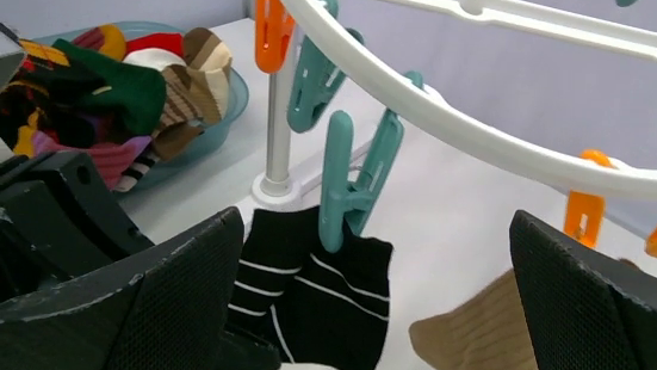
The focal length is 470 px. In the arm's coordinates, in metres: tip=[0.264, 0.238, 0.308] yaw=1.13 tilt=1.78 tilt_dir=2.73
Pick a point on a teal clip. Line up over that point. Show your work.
Teal clip: pixel (348, 202)
Spot straight below the gripper: (350, 344)
Error right in the picture ≈ -0.007 m
Error up in the picture ≈ 0.025 m
Picture right, in the arm's axes = (cos(yaw), sin(yaw)) = (cos(1.13), sin(1.13)) = (0.427, 0.904)
Picture up, in the arm's axes = (-sin(yaw), cos(yaw)) = (-0.904, 0.427)
Move = error right × picture right + error up × picture up = -0.007 × (0.427, 0.904) + 0.025 × (-0.904, 0.427) = (-0.026, 0.004) m
Goal = tip + move = (0.264, 0.238) + (-0.026, 0.004) = (0.238, 0.242) m
Length of the move = √((-0.026)² + 0.004²) = 0.026 m
Lined up to begin with (within 0.02 m)? 0.026 ≥ 0.02, so no
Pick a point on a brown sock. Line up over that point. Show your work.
Brown sock: pixel (478, 344)
Spot straight below the gripper: (350, 344)
Error right in the picture ≈ 0.072 m
Error up in the picture ≈ 0.032 m
Picture right, in the arm's axes = (cos(yaw), sin(yaw)) = (cos(1.13), sin(1.13)) = (0.427, 0.904)
Picture up, in the arm's axes = (-sin(yaw), cos(yaw)) = (-0.904, 0.427)
Move = error right × picture right + error up × picture up = 0.072 × (0.427, 0.904) + 0.032 × (-0.904, 0.427) = (0.002, 0.079) m
Goal = tip + move = (0.264, 0.238) + (0.002, 0.079) = (0.266, 0.317) m
Length of the move = √(0.002² + 0.079²) = 0.079 m
Lined up to begin with (within 0.02 m)? 0.079 ≥ 0.02, so no
